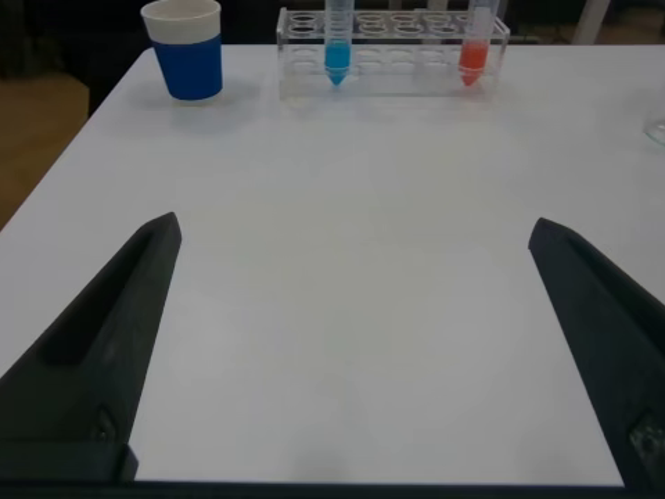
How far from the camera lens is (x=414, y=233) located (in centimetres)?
33.8

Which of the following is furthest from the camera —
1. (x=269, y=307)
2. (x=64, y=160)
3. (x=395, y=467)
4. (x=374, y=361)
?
(x=64, y=160)

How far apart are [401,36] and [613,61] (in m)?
0.297

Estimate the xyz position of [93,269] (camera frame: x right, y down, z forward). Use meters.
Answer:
(-0.166, 0.014, 0.303)

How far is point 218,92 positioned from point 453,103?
0.259 metres

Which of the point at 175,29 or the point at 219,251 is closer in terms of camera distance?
the point at 219,251

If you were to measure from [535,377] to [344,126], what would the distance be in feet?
0.968

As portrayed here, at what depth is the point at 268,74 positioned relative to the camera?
0.538 m

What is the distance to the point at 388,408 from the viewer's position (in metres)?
0.237

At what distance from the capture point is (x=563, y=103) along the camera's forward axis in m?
0.497

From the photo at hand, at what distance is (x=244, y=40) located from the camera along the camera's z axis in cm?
99.5

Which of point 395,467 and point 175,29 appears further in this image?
point 175,29

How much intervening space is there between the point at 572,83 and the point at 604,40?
2.772 meters

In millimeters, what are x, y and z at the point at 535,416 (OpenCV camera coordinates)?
(106, 87, 236)

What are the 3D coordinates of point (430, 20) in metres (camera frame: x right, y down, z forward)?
(0.108, -0.254, 0.498)

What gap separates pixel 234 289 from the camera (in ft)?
0.965

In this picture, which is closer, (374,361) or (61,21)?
(374,361)

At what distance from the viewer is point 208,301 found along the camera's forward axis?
11.25 inches

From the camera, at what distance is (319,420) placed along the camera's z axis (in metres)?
0.231

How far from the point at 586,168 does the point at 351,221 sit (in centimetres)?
22.7

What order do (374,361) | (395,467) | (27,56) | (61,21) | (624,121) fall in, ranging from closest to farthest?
1. (395,467)
2. (374,361)
3. (624,121)
4. (61,21)
5. (27,56)

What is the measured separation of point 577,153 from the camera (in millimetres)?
423

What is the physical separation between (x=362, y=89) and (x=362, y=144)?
0.387 feet
